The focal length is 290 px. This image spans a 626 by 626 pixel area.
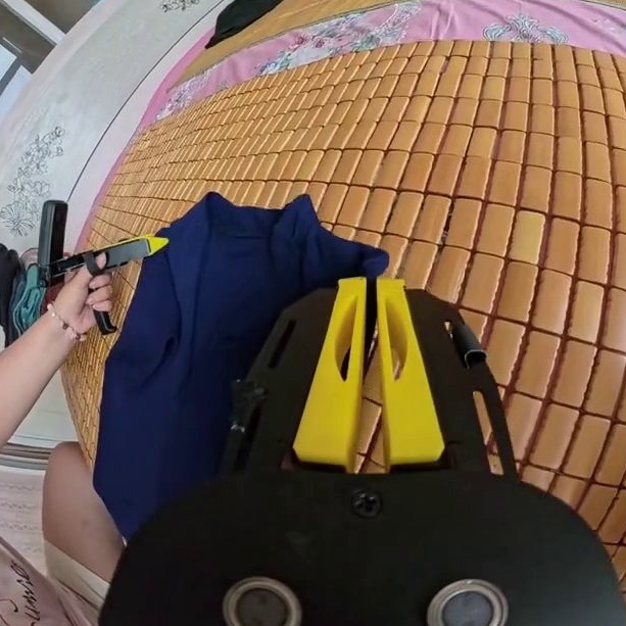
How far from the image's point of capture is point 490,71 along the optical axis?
0.504 ft

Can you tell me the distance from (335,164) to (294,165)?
4.7 cm

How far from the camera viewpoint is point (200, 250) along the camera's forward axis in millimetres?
283

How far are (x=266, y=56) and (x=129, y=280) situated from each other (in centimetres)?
44.8

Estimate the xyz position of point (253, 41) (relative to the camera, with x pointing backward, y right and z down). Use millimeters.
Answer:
(-468, -171, -604)

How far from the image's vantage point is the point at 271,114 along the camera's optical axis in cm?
30.4

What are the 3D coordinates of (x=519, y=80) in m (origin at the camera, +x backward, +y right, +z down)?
(-0.138, 0.158, -0.186)

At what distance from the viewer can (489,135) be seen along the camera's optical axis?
0.486ft

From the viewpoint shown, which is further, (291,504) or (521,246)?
(521,246)

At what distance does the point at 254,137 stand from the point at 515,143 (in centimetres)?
28.6

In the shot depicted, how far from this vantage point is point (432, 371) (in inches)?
2.90

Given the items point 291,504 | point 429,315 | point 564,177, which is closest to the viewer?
point 291,504

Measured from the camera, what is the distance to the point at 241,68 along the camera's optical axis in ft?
1.393

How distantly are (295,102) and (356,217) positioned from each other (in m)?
0.207

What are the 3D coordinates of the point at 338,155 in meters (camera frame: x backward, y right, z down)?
(-0.218, 0.018, -0.132)

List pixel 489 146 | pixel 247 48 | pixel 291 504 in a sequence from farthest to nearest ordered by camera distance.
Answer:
pixel 247 48
pixel 489 146
pixel 291 504

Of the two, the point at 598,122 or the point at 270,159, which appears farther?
the point at 270,159

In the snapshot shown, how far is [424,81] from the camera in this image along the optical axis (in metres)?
0.187

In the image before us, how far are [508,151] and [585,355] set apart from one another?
138mm

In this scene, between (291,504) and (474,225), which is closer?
(291,504)

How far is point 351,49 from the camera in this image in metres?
0.260

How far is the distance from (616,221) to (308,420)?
0.189 metres

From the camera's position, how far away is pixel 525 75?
13.5 centimetres
